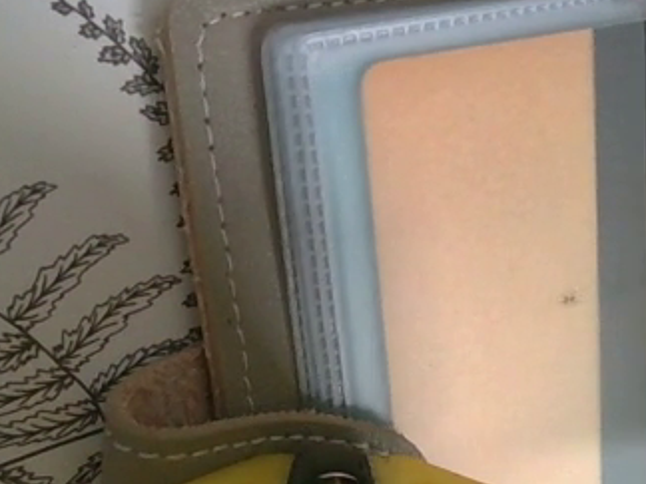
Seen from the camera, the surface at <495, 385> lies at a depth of four inches.
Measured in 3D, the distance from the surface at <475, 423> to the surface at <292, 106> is two inches.
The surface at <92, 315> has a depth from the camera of three inches.
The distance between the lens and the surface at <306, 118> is three inches.
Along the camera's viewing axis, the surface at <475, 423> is four inches out.
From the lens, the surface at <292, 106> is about three inches away.
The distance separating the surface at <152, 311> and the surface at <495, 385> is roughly two inches.
